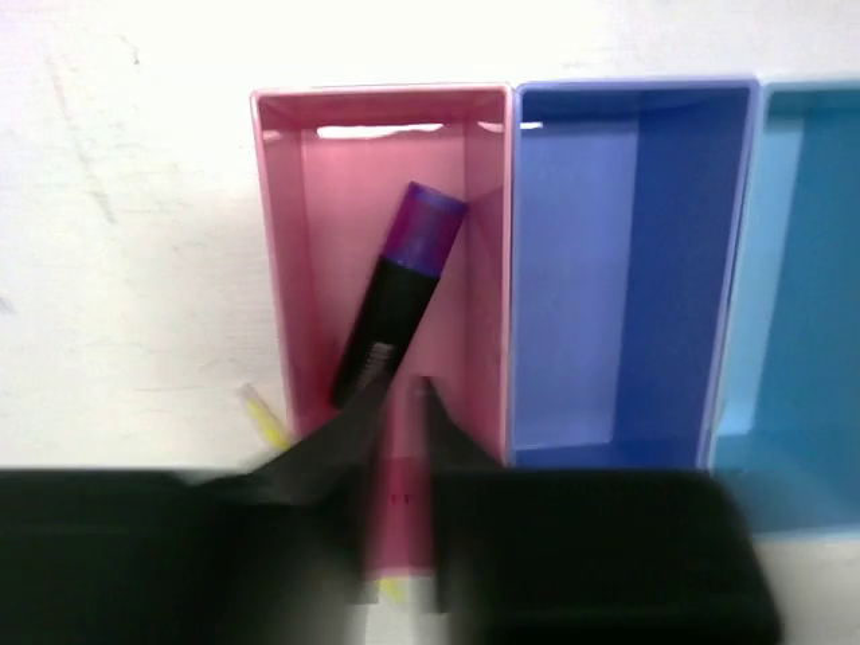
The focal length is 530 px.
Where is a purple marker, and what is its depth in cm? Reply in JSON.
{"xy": [427, 218], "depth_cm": 21.0}
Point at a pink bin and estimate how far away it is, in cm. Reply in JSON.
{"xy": [341, 151], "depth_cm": 21.5}
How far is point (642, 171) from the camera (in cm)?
22.0
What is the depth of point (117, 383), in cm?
24.2
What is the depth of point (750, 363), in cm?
26.0
